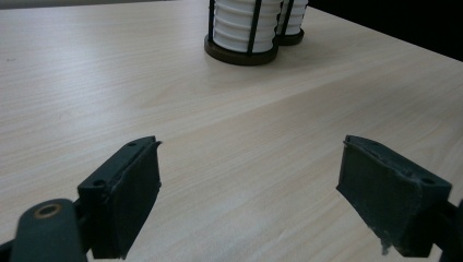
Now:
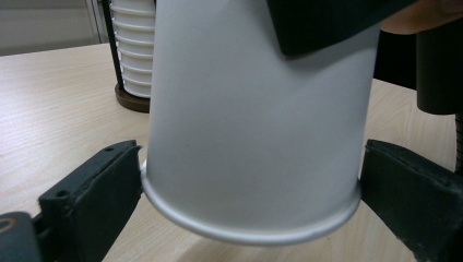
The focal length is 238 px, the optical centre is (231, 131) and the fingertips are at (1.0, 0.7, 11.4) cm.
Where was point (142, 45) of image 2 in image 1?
[240, 1]
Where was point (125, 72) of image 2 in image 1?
[216, 24]
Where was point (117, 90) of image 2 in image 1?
[206, 41]
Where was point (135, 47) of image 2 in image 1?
[232, 2]
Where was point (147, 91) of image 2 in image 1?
[238, 45]
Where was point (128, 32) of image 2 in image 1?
out of view
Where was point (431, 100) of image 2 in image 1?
out of view
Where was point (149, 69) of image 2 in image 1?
[244, 24]
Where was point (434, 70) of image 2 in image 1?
out of view
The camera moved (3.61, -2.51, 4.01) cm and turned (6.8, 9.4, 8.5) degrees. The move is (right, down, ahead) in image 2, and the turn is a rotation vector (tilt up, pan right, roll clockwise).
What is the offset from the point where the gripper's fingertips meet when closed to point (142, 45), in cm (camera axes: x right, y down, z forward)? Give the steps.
Same point in image 1: (240, 1)
Lens distortion: small
Without the rotation = (240, 1) rotated by (-6.8, -9.4, -8.5) degrees = (185, 37)
Shift in x = 185 − 142 = 43 px
Pixels from centre = 185 − 231 = -46 px
Depth = (focal length × move right − pixels from centre × move ahead) ÷ shift = (238 × 3.61 − (-46) × 4.01) ÷ 43 = (859.18 − (-184.46)) ÷ 43 = 1043.64 ÷ 43 = 24.3 cm
Right of the camera = (x − centre x) × depth ÷ focal length = (142 − 231) × 24.3 ÷ 238 = -9.1 cm
Down from the camera = (y − centre y) × depth ÷ focal length = (45 − 131) × 24.3 ÷ 238 = -8.8 cm
Offset = (right, down, depth) − fingertips = (-9.1, -8.8, 24.3) − (1.0, 0.7, 11.4) = (-10.1, -9.5, 12.9) cm
Between the fingers? no
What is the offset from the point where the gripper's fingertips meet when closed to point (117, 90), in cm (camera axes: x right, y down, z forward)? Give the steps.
Same point in image 1: (206, 41)
Lens distortion: small
Without the rotation = (206, 41) rotated by (-6.8, -9.4, -8.5) degrees = (156, 77)
Shift in x = 156 − 117 = 39 px
Pixels from centre = 156 − 231 = -75 px
Depth = (focal length × move right − pixels from centre × move ahead) ÷ shift = (238 × 3.61 − (-75) × 4.01) ÷ 39 = (859.18 − (-300.75)) ÷ 39 = 1159.93 ÷ 39 = 29.7 cm
Right of the camera ≈ -14.4 cm
Down from the camera ≈ -5.2 cm
Offset = (right, down, depth) − fingertips = (-14.4, -5.2, 29.7) − (1.0, 0.7, 11.4) = (-15.4, -5.9, 18.3) cm
Between the fingers? no
